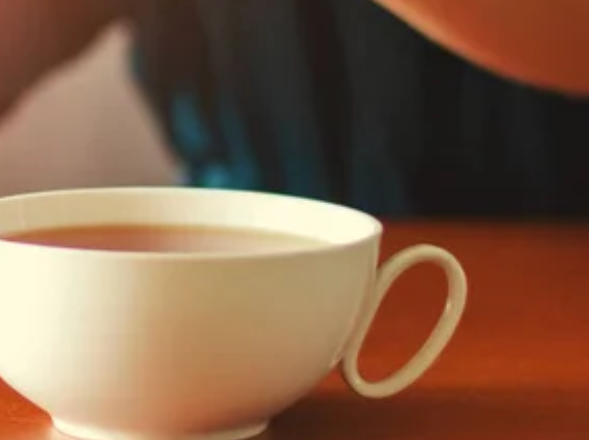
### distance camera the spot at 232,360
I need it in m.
About 0.639m from the camera.

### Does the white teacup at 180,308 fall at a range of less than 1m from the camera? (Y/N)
Y

